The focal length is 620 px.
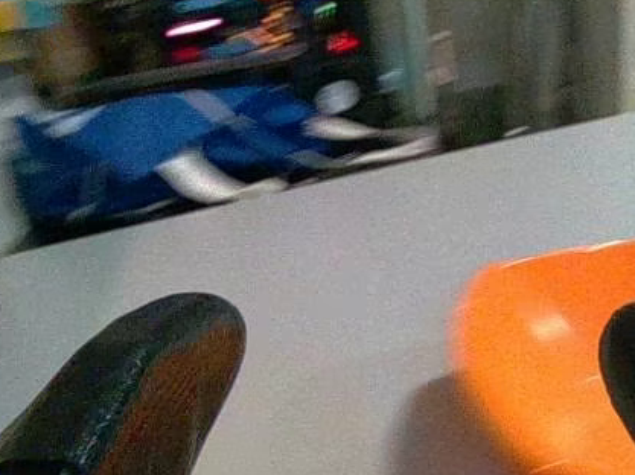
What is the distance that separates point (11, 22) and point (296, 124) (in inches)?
14.58

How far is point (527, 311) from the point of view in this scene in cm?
30.2

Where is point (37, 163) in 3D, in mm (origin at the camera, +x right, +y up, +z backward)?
(-342, 89, -800)

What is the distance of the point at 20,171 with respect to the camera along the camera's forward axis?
810mm

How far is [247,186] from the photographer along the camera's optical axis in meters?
0.798

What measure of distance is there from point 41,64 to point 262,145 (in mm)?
439

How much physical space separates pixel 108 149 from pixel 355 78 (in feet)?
1.362

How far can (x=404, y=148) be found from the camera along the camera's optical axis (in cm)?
83.3

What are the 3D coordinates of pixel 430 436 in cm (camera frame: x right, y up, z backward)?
(5.5, -9.6, -29.4)

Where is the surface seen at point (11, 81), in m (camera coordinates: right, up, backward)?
(-0.428, 0.218, -0.924)

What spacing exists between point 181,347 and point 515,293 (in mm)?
253

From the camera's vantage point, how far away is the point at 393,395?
0.329 metres

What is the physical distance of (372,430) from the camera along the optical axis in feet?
1.008

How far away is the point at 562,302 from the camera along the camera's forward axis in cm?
30.6

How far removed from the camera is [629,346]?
0.091 m

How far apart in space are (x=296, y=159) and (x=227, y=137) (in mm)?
93

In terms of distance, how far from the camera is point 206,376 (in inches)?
3.61

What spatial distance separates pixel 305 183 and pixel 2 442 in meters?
0.742
